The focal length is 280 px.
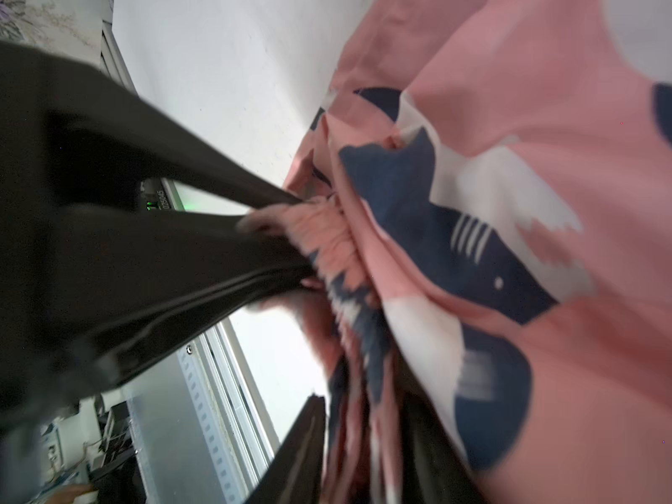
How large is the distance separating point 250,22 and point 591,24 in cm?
17.6

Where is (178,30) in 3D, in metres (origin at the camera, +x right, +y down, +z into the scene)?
(-0.132, -0.174, 0.247)

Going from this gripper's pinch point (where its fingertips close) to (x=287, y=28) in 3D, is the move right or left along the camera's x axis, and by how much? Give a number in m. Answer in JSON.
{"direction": "left", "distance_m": 0.033}

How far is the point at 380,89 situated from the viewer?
11.3 centimetres

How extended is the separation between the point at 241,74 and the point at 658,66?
0.655 ft

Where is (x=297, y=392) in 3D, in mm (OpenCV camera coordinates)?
(-25, 87, 190)

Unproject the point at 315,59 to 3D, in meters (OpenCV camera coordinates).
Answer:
(-0.010, -0.091, 0.143)

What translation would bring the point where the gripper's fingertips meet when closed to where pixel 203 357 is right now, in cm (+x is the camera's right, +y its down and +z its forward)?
(-14.0, 4.9, 20.1)

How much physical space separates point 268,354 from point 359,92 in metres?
0.170

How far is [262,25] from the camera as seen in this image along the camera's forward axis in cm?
16.8

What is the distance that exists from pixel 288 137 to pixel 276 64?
39mm

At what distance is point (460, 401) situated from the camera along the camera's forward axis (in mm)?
61

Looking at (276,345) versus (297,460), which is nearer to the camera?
(297,460)

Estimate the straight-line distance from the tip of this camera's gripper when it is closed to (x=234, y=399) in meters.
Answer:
0.203

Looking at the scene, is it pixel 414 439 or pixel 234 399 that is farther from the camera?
pixel 234 399

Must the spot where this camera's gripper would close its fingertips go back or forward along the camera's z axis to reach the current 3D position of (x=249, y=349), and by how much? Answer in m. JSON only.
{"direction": "forward", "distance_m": 0.133}

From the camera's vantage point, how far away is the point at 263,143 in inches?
7.21

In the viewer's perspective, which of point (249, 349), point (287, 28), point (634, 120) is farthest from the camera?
point (249, 349)

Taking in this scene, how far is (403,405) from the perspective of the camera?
0.081 metres

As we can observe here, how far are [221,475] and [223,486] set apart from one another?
0.040ft

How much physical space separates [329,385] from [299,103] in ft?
0.440

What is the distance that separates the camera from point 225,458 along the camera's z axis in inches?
11.23

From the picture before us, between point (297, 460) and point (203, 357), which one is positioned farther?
point (203, 357)

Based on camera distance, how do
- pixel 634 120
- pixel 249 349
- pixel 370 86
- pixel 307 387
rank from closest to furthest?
pixel 634 120 → pixel 370 86 → pixel 307 387 → pixel 249 349

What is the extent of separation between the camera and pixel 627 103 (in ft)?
0.220

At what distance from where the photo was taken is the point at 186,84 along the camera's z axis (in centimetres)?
25.1

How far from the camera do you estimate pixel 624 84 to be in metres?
0.067
